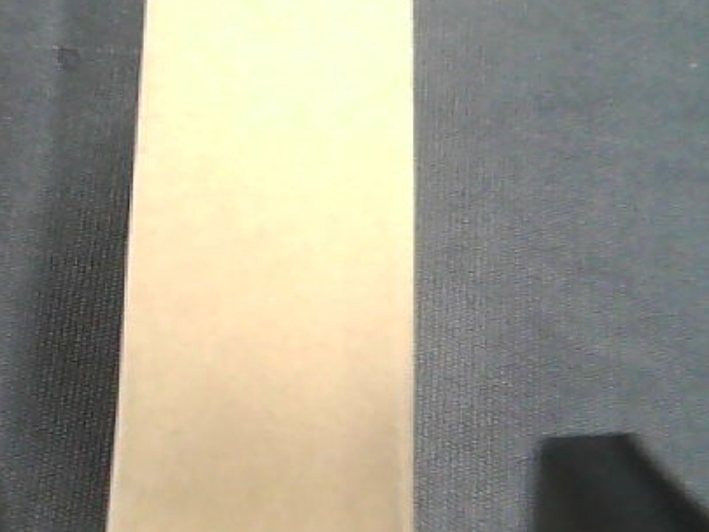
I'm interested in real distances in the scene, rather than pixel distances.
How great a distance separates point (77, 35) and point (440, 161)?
14.9 centimetres

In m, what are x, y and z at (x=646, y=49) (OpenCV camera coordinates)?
(0.116, -0.087, 0.358)

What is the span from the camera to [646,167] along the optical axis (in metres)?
0.35

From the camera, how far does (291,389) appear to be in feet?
0.42

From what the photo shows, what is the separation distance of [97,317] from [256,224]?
181mm

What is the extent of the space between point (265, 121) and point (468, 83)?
21.4 cm

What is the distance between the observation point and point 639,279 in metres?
0.34

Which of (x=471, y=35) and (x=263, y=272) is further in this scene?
(x=471, y=35)

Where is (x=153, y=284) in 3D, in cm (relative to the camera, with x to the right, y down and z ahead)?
(-3.2, 0.3, 13.5)

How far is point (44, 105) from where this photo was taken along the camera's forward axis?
0.32m

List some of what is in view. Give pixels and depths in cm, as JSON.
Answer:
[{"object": "package", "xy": [273, 214], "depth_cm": 13.7}]

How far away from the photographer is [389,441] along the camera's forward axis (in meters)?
0.13

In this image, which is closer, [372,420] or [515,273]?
[372,420]

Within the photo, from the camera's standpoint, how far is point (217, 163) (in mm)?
141

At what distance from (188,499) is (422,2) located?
10.57 inches

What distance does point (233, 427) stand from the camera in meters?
0.13

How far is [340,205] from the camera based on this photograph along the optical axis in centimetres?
13.7

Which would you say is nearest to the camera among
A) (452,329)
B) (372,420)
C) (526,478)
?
(372,420)
